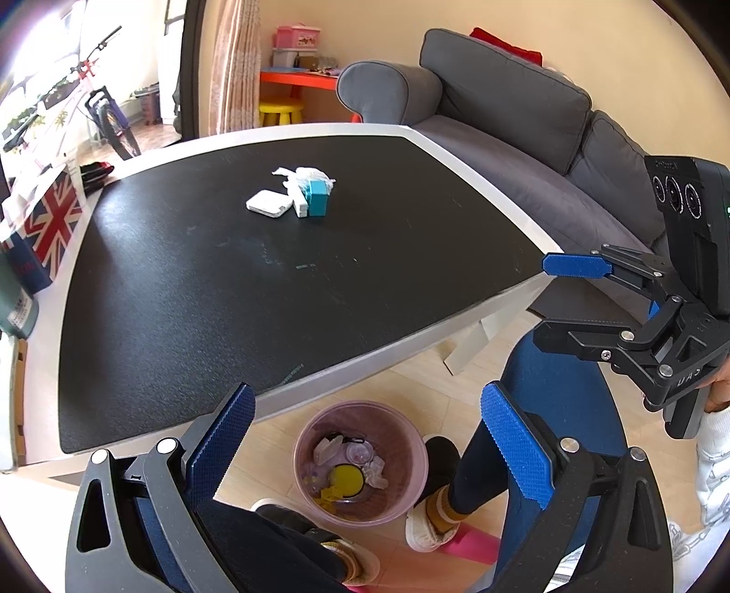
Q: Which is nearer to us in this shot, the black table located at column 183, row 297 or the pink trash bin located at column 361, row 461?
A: It looks like the black table is nearer.
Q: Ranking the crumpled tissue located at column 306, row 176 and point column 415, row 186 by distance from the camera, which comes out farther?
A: I'd go with point column 415, row 186.
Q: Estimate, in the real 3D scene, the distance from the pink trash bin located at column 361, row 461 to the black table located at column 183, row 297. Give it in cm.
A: Just about 49.7 cm.
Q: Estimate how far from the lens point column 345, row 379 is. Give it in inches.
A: That's 8.8 in.
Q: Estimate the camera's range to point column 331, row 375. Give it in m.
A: It's 0.210 m away.
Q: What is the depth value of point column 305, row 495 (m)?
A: It's 0.328 m away.
